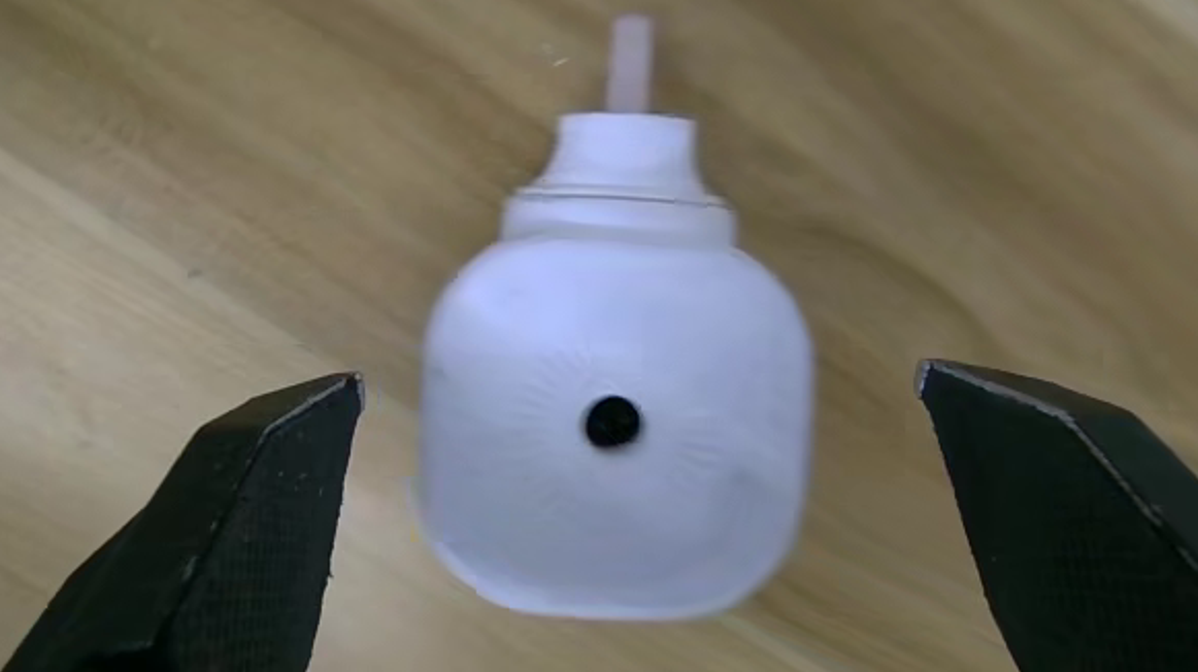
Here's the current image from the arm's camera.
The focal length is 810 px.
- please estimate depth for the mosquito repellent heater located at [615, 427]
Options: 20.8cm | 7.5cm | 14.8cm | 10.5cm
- 10.5cm
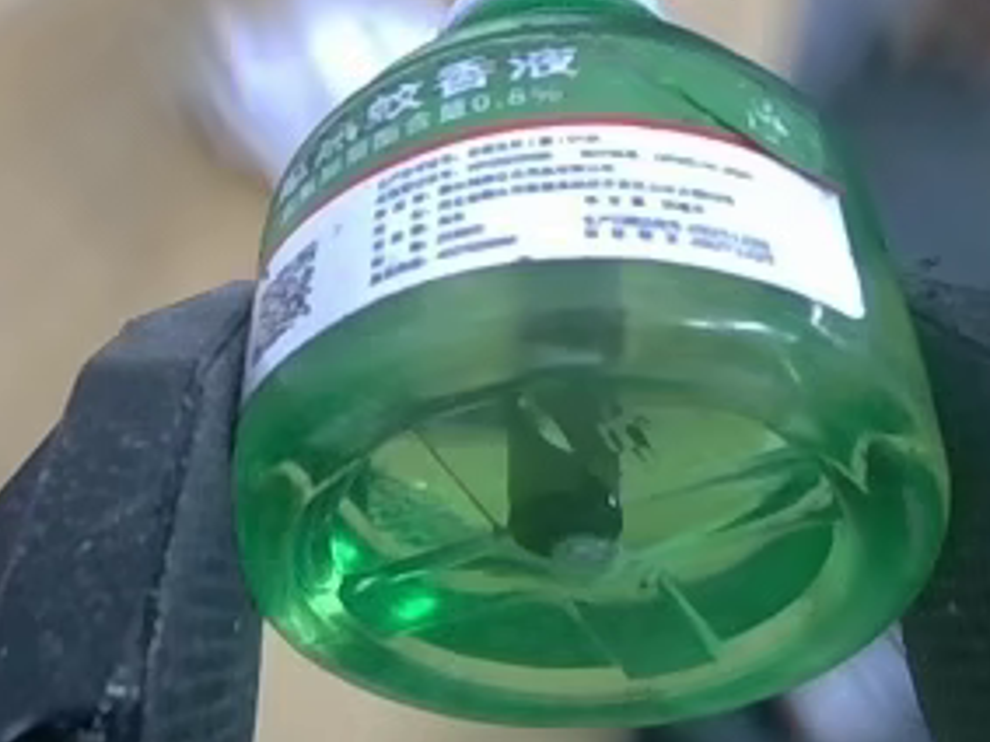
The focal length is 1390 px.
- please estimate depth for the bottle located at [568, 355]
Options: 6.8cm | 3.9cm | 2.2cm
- 6.8cm
